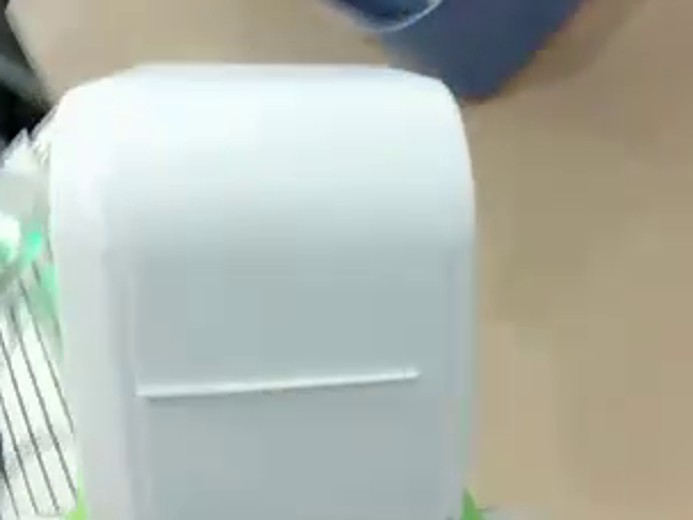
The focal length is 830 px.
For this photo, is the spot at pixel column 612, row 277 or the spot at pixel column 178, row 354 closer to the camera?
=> spot at pixel column 178, row 354
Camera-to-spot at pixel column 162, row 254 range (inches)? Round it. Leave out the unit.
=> 3
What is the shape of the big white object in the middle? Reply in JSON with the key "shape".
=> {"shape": "rounded rectangle"}
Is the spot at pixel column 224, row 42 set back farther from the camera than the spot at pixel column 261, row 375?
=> yes
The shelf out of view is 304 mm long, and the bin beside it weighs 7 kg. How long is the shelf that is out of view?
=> The shelf is 304 mm long.
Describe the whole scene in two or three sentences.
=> A smooth white object with a thin raised ridge across it fills much of the view, with bits of bright green showing near its lower edges. Behind it is a plain tan surface, with a dark blue object at the top. On the left are thin parallel metal wires and something clear and green, all rather blurry.
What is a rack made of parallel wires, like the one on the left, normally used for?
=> It is normally used for holding or storing items.
